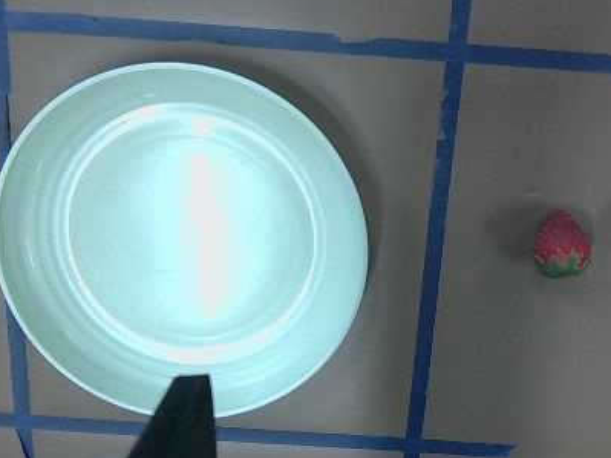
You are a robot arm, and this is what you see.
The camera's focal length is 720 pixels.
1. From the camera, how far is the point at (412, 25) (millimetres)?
About 362 millimetres from the camera.
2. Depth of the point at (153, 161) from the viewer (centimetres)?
The point at (153, 161) sits about 38.9 centimetres away.
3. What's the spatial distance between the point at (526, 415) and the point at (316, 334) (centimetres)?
14.0 centimetres
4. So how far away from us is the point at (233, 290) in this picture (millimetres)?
The point at (233, 290) sits about 407 millimetres away.
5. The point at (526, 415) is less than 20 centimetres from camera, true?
No
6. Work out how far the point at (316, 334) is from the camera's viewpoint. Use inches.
I'd estimate 15.7 inches.
